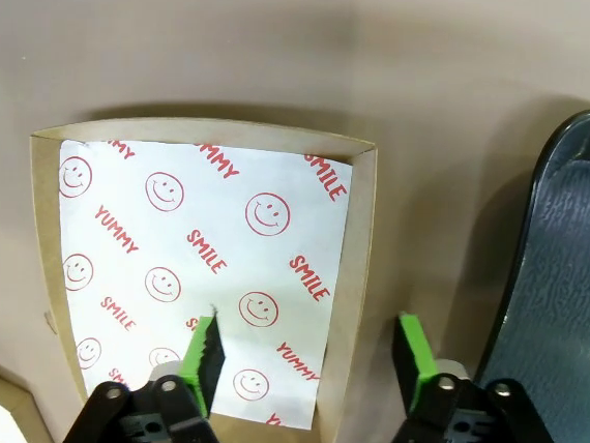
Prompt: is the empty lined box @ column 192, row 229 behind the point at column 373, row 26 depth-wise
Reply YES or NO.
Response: YES

